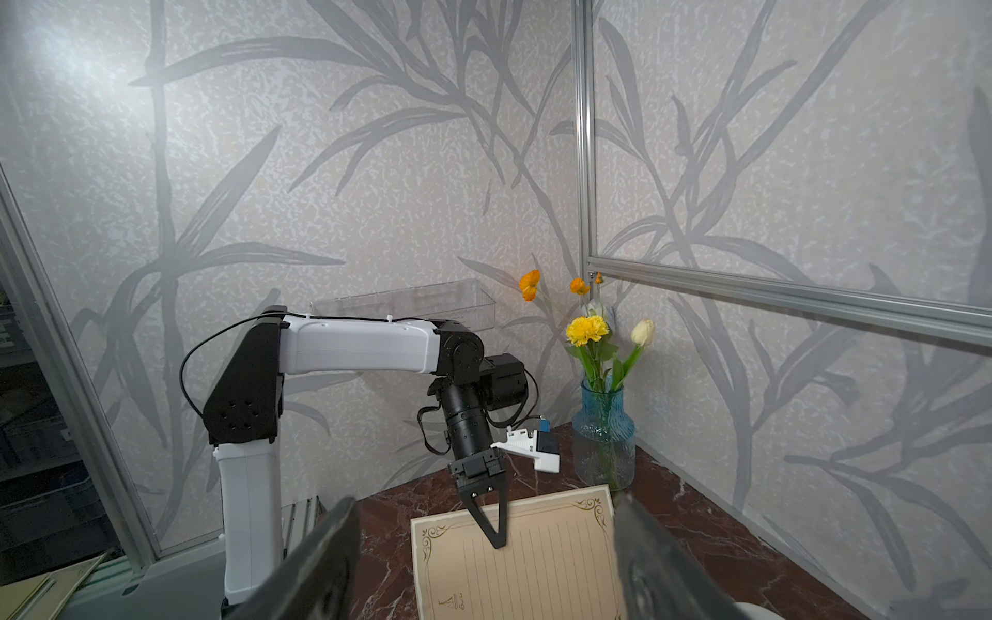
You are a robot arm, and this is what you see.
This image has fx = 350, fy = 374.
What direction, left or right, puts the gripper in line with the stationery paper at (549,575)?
right

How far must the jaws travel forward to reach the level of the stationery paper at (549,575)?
18.5 centimetres

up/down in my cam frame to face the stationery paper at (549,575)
down

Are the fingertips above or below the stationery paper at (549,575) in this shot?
above

